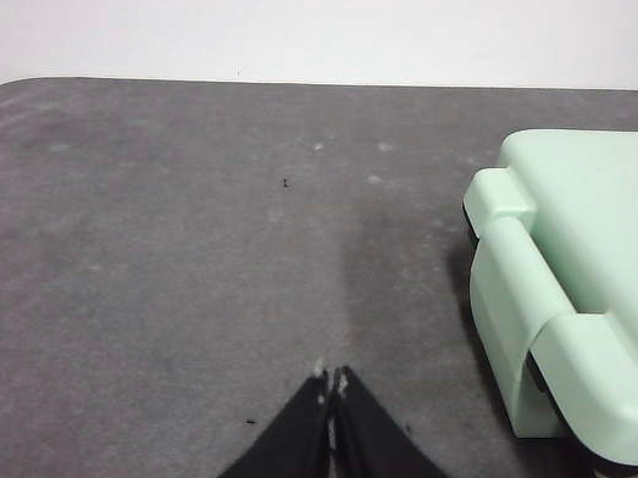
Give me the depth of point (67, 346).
29.3 cm.
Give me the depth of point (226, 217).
41.0 cm.
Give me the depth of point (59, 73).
68.3 cm.
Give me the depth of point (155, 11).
64.8 cm.
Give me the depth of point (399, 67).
68.4 cm.
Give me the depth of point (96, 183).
44.9 cm.
